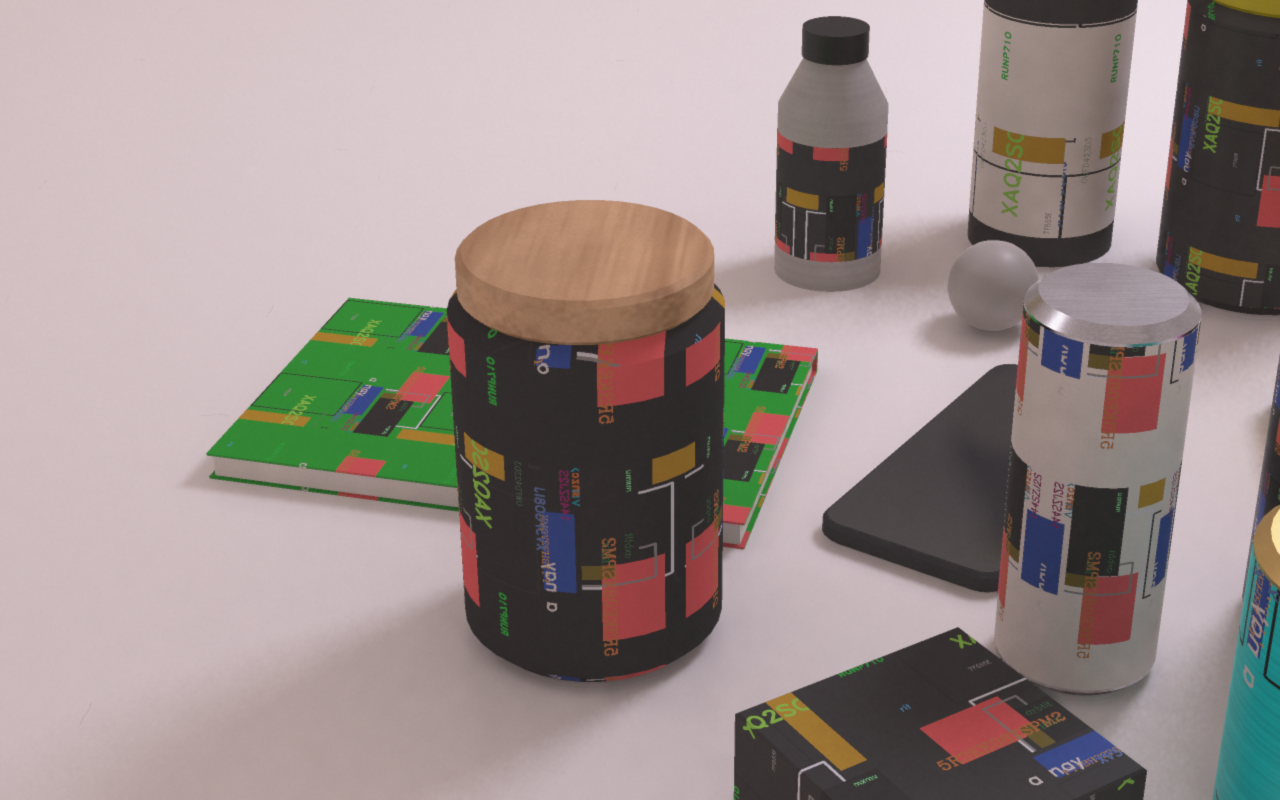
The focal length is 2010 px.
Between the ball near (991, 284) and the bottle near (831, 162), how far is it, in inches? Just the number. 3.6
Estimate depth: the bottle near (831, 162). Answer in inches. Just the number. 35.4
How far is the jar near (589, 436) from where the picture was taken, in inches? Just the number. 24.2
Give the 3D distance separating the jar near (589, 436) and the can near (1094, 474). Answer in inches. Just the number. 6.1
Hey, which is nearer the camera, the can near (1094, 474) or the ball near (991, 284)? can
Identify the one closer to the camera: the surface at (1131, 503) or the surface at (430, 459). surface at (1131, 503)
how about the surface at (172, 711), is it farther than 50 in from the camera no
